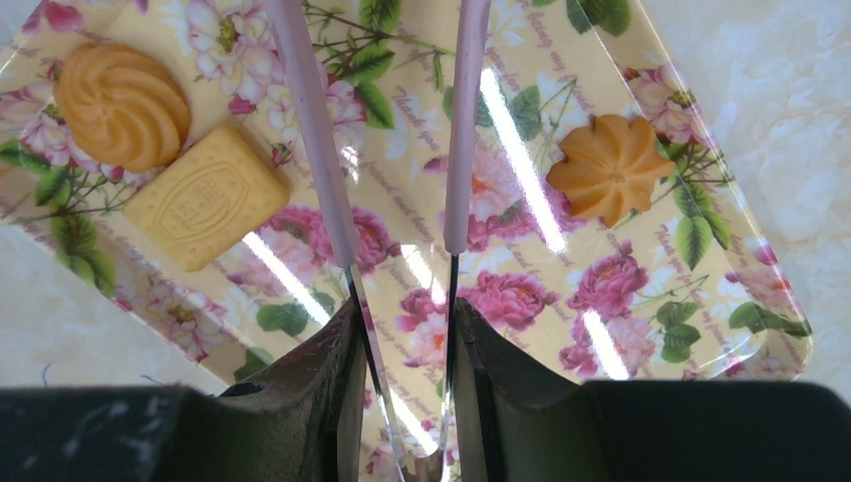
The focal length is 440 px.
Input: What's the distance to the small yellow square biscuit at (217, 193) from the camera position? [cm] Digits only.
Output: 15.7
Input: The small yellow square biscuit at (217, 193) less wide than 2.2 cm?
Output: No
